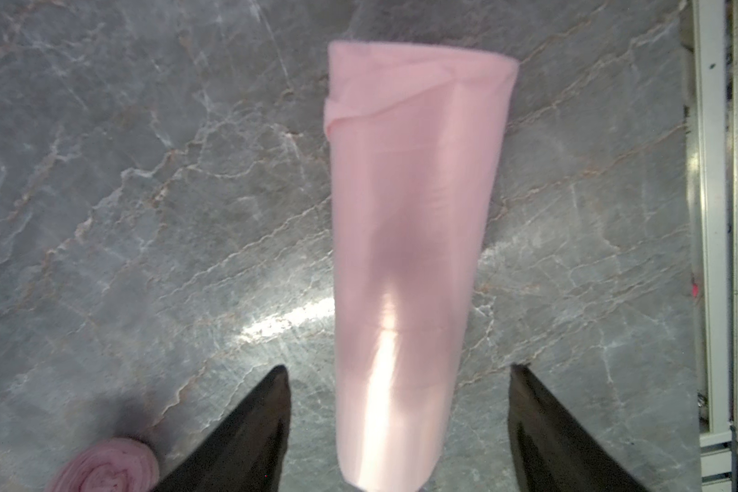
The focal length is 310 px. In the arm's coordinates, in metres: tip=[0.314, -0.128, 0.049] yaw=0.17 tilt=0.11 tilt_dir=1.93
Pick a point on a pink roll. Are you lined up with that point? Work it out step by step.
Pink roll: pixel (117, 466)
Where the gripper would land: (398, 304)
Offset right in the image ≈ -0.141 m
Offset up in the image ≈ -0.086 m
Image right, in the arm's axes = (cos(yaw), sin(yaw)) = (cos(0.17), sin(0.17)) = (0.986, 0.169)
Image up, in the arm's axes = (-sin(yaw), cos(yaw)) = (-0.169, 0.986)
Move = offset right × image right + offset up × image up = -0.141 × (0.986, 0.169) + (-0.086) × (-0.169, 0.986) = (-0.124, -0.109) m
Target = tip + move = (0.314, -0.128) + (-0.124, -0.109) = (0.190, -0.237) m
Length of the move = √((-0.124)² + (-0.109)²) = 0.165 m
Lined up (within 0.02 m)? 0.165 ≥ 0.02, so no
